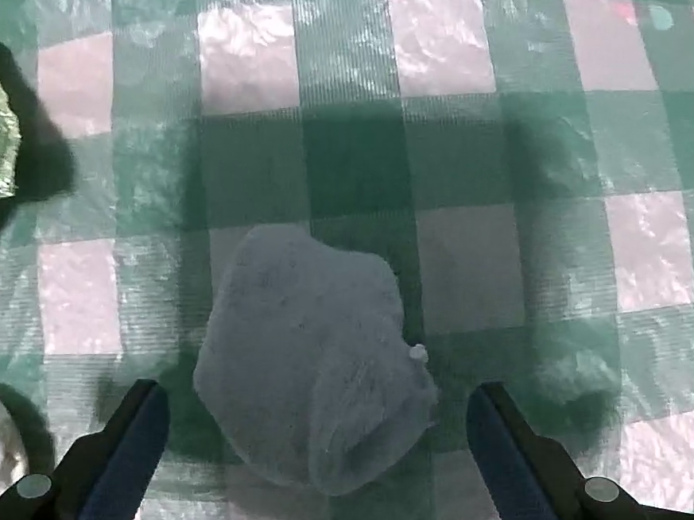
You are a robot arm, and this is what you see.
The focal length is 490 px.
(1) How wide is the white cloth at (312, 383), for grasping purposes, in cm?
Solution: Something like 5.5 cm.
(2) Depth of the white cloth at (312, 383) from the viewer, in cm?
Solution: Looks like 10.4 cm.
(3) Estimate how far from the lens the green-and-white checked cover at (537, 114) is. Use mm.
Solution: The green-and-white checked cover at (537, 114) sits about 132 mm away.
